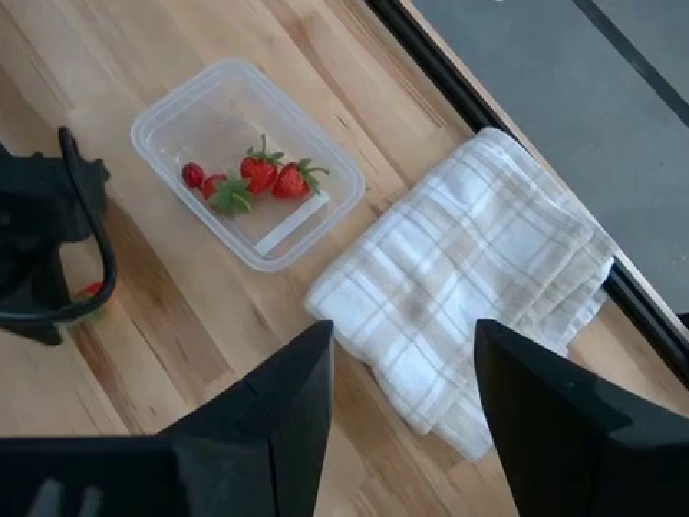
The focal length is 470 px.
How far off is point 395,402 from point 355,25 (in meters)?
0.39

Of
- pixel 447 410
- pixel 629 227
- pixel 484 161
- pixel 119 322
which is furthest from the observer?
pixel 629 227

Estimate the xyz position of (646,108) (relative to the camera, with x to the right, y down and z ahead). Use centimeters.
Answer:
(105.1, -52.2, 155.4)

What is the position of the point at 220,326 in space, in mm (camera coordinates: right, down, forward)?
(-103, 57, 394)

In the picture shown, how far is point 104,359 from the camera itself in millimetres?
377

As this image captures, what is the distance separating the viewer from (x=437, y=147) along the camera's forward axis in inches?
18.19

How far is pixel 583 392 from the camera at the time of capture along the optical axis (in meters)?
0.07

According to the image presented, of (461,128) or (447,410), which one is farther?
(461,128)

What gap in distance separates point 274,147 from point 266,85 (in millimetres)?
63

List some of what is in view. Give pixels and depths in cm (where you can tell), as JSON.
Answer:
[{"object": "white checked folded towel", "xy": [474, 287], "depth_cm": 39.8}, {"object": "clear tub", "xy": [217, 121]}]

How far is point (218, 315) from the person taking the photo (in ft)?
1.30

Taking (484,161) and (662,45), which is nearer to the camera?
(484,161)

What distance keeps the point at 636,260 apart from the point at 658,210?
0.676 ft

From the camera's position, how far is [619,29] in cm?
164.2

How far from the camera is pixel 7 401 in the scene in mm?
363

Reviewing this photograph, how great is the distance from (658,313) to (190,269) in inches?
16.74

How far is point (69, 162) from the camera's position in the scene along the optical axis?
290 millimetres

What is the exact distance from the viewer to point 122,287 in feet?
1.29
